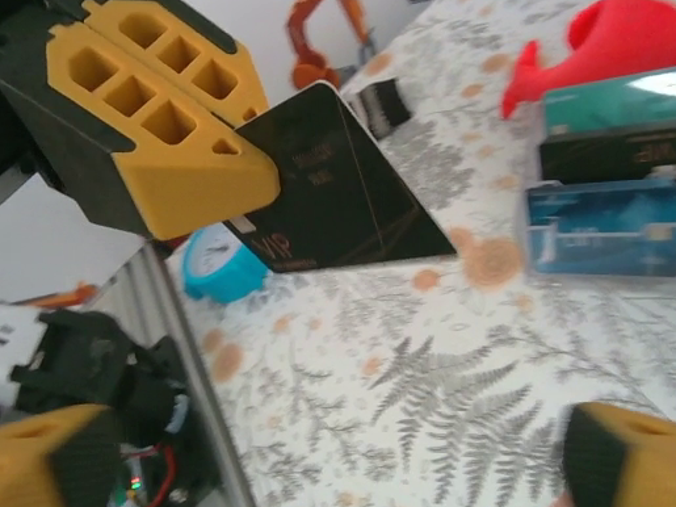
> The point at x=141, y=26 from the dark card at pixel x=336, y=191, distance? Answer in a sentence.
That's roughly 2.8 inches.
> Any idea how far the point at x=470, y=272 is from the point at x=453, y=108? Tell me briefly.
About 8.1 inches apart.
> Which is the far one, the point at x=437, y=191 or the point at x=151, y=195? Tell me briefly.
The point at x=437, y=191.
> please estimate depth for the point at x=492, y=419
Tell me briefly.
12.9 inches or so.
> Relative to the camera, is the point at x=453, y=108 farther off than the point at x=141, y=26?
Yep.
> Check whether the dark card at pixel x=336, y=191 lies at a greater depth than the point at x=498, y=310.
Nope.
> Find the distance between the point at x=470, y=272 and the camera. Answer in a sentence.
The depth is 15.7 inches.
